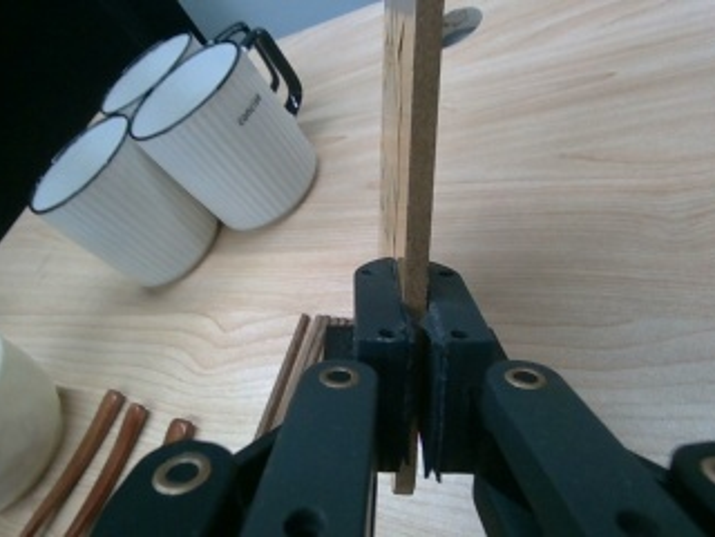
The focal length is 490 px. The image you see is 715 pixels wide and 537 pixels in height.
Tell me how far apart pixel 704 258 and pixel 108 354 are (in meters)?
0.36

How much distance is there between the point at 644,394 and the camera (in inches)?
6.75

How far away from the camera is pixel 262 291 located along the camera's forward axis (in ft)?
1.00

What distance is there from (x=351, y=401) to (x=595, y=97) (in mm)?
260

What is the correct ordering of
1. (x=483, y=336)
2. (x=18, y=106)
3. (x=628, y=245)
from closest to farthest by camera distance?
(x=483, y=336) < (x=628, y=245) < (x=18, y=106)

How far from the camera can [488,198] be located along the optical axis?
25.8cm

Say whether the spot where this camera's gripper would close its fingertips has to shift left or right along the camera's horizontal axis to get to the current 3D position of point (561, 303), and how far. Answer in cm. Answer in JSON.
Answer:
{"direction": "right", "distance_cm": 7.8}

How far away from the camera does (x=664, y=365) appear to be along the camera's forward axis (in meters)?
0.17

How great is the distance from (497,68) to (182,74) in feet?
0.69

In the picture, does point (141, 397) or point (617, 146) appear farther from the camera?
point (141, 397)

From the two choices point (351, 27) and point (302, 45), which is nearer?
point (351, 27)

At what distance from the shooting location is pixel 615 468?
5.4 cm

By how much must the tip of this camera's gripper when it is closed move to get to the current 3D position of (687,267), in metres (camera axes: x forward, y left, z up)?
(0.077, -0.120, 0.007)

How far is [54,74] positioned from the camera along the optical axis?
1.45 meters

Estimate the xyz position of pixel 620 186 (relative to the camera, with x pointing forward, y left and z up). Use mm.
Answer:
(224, -122, 38)

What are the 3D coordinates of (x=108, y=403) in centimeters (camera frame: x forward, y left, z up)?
(30.3, 15.6, -8.5)

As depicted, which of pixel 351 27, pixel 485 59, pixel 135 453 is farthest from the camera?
pixel 351 27

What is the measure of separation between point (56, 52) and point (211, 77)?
58.02 inches

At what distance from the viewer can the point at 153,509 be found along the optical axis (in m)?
0.05

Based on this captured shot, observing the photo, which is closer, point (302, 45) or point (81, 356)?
point (81, 356)

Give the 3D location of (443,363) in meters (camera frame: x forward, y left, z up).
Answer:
(0.078, -0.014, -0.015)

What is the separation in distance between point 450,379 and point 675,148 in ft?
0.68

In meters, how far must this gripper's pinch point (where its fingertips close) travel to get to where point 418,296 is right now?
0.02

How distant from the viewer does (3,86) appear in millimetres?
1335

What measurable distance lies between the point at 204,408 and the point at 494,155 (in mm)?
217

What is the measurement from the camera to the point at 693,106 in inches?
9.03

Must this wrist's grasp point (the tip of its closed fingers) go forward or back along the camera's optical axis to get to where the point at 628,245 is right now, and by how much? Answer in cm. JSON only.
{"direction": "forward", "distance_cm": 9.3}
